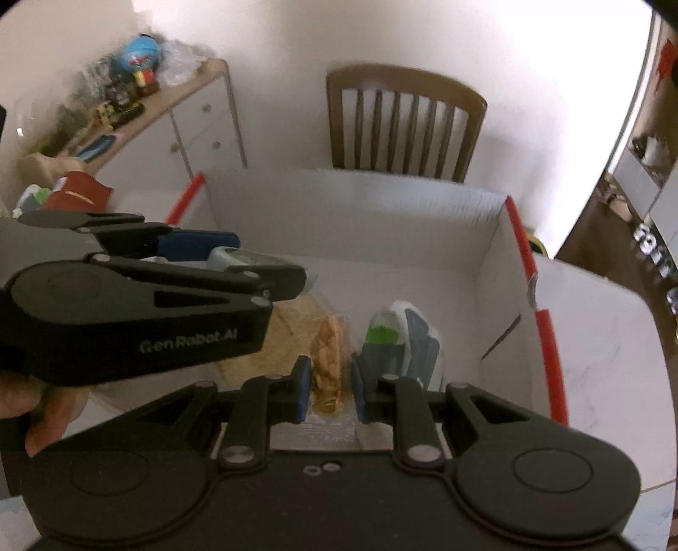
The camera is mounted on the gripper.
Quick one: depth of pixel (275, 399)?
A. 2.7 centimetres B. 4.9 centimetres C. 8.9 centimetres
C. 8.9 centimetres
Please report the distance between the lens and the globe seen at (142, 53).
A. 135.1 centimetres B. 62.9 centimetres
B. 62.9 centimetres
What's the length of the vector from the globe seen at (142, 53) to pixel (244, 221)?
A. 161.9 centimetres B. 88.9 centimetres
B. 88.9 centimetres
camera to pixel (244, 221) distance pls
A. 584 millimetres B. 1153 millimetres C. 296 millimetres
C. 296 millimetres
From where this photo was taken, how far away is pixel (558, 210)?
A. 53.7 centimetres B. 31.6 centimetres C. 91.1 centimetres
C. 91.1 centimetres
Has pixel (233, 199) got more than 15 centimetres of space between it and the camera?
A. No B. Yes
B. Yes
